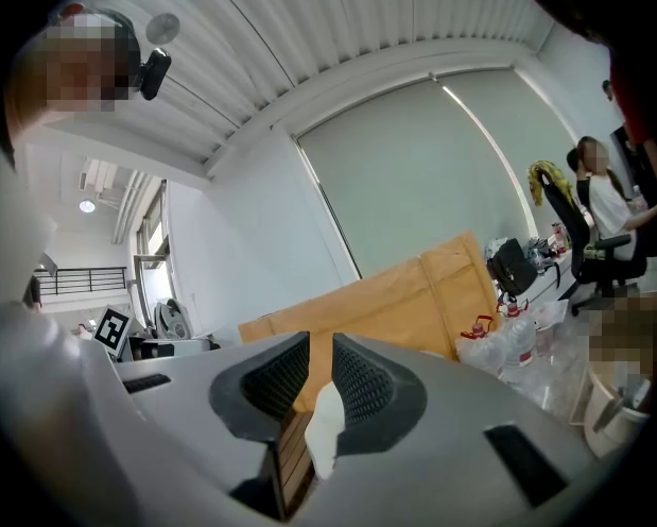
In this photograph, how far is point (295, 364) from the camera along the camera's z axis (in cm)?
8.6

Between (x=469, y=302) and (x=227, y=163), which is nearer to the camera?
(x=469, y=302)

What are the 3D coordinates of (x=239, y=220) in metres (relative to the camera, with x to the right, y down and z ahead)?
(-0.885, -0.425, 1.439)

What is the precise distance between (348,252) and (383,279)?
359mm

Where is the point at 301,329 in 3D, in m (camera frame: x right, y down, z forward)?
(-0.200, 0.507, 1.170)

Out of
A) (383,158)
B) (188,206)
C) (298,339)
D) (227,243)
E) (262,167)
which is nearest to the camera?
(298,339)

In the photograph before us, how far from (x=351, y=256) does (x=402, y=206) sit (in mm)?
568

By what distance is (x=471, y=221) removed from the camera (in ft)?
3.35

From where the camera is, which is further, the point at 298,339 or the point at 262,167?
the point at 262,167

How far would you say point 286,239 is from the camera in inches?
50.79

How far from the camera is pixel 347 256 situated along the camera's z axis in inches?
45.81

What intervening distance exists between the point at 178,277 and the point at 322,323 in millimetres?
2255

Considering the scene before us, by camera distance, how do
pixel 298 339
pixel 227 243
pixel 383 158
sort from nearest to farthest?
pixel 298 339, pixel 383 158, pixel 227 243

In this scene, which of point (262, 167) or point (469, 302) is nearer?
point (469, 302)

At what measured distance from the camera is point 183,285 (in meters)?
1.79

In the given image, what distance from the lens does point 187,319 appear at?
1.11 meters

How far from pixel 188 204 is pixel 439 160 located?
3.00 m

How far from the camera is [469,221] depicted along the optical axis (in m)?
1.03

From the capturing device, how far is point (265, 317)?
1267 millimetres

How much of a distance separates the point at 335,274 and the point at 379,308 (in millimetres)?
387

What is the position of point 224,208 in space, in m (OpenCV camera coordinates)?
(-1.129, -0.591, 1.506)

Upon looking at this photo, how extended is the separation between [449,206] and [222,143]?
2314 mm

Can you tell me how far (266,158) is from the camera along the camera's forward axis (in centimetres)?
134.0
